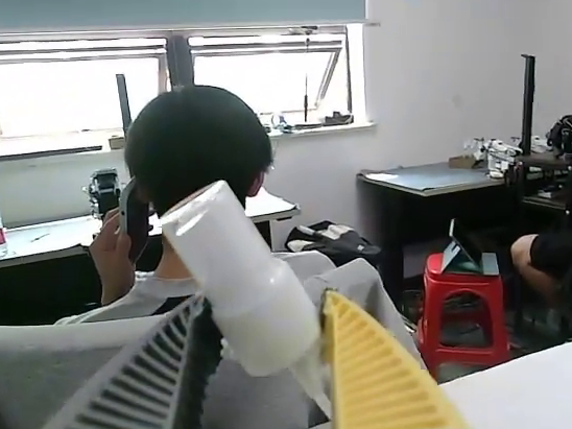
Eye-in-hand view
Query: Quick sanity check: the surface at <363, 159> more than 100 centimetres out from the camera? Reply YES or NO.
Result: YES
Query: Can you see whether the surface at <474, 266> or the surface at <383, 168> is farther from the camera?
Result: the surface at <383, 168>
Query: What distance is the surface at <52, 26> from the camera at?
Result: 177 centimetres
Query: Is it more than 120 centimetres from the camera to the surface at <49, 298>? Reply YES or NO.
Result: YES
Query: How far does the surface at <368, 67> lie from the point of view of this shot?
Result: 232 centimetres
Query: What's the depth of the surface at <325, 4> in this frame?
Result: 206 centimetres
